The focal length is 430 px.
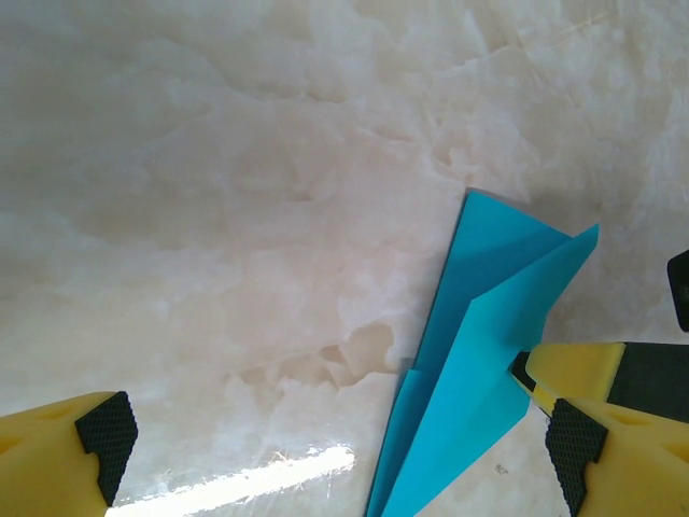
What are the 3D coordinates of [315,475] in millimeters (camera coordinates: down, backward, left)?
(94, -185, 9)

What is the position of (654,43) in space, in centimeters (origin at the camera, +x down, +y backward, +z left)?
(-17.7, -34.1, -25.7)

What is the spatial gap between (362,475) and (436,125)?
0.18 metres

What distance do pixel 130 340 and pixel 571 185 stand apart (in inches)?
10.93

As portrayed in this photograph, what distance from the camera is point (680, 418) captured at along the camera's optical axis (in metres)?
0.16

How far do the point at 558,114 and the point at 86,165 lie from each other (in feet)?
0.89

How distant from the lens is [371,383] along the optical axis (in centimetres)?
20.0

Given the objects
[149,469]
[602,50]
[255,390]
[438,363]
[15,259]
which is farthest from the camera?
[602,50]

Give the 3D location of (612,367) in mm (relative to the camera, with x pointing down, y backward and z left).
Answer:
(42, -167, -109)

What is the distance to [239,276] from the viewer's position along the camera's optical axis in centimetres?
16.6

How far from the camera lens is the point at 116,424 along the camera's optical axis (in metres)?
0.09

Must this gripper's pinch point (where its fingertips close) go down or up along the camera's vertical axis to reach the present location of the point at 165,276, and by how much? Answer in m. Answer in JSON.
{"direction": "up", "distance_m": 0.029}

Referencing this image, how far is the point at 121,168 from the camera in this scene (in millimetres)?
144

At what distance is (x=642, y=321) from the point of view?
33.7 centimetres

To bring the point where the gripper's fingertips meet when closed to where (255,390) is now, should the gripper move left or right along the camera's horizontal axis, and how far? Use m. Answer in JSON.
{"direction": "left", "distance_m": 0.034}

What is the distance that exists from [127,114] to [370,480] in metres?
0.19

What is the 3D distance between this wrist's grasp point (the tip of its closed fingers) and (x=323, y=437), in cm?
10.3

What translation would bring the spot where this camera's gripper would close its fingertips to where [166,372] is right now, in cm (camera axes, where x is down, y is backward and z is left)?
(0.6, -5.9, 6.3)

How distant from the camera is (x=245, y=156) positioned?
166mm

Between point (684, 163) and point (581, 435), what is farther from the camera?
point (684, 163)

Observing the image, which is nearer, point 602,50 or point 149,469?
point 149,469

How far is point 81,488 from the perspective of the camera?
7.8 cm

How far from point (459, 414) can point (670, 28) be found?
1.236ft

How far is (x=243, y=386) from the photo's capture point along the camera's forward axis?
16.8 centimetres

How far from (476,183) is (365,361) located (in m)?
0.12

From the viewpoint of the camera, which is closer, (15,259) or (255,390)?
(15,259)

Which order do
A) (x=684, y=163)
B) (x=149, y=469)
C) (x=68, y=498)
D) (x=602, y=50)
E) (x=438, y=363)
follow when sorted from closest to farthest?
1. (x=68, y=498)
2. (x=149, y=469)
3. (x=438, y=363)
4. (x=602, y=50)
5. (x=684, y=163)
